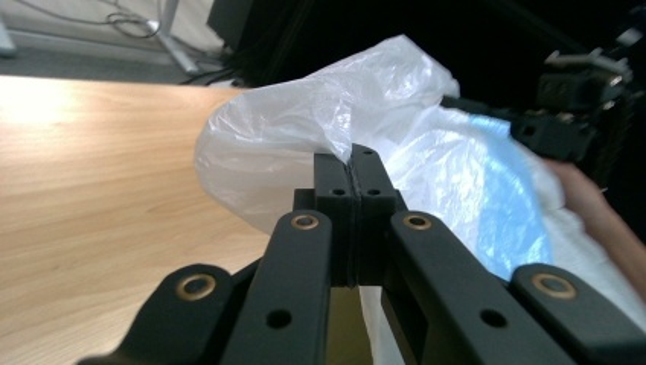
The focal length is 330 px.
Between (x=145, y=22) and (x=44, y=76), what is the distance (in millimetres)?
839

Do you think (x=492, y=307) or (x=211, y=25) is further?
(x=211, y=25)

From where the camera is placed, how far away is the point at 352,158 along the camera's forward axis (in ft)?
0.37

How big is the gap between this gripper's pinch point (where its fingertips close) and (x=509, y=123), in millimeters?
235

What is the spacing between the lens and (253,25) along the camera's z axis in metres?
1.74

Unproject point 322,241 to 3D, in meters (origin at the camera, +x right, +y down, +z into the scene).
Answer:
(0.000, 0.012, 0.069)

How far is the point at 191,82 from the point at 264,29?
1.587 ft

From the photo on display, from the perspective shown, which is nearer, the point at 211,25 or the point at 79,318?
the point at 79,318

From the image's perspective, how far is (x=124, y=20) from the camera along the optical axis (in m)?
1.83

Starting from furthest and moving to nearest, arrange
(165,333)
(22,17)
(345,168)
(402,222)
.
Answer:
1. (22,17)
2. (345,168)
3. (402,222)
4. (165,333)

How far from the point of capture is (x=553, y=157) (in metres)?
0.28

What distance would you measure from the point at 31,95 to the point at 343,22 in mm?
1460

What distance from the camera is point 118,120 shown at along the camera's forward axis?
0.38m

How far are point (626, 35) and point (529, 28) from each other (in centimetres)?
24.7

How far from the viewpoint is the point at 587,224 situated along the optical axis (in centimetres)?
29.1

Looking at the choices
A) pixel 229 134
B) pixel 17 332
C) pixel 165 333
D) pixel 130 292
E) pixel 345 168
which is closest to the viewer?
pixel 165 333

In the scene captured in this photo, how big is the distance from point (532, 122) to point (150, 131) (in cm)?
39.9

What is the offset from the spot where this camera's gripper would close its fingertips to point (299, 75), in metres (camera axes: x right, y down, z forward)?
(-0.125, -0.547, 1.588)

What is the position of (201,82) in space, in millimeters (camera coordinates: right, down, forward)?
(-652, -538, 1776)

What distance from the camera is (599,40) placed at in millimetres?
1002

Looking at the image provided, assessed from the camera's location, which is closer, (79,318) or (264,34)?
(79,318)

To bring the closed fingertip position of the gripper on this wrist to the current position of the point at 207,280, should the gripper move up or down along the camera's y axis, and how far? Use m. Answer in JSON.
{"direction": "down", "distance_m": 0.023}

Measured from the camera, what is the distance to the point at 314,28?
154.8cm

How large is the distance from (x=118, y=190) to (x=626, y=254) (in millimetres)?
462

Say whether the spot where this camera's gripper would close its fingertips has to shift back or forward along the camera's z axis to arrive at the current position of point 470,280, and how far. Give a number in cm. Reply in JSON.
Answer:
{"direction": "back", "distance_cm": 4.9}

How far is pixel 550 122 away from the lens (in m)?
0.27

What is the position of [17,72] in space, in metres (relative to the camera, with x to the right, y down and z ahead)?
(-1.095, -0.396, 1.179)
